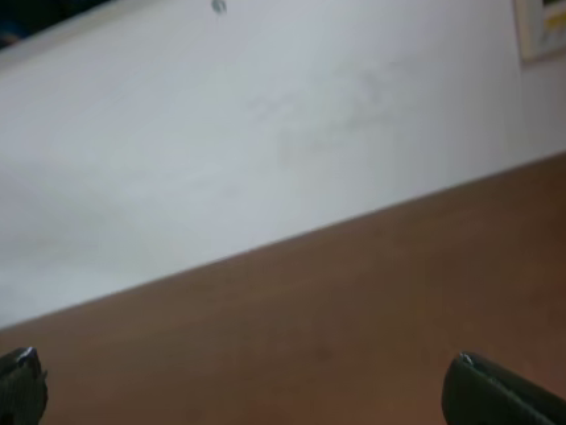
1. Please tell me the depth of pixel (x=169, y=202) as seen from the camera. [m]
0.621
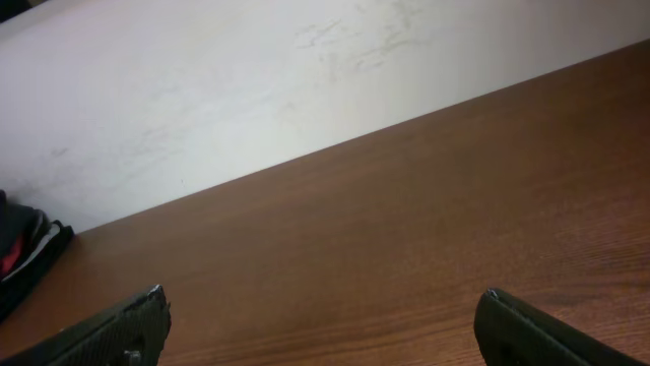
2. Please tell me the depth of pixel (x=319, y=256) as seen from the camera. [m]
0.375
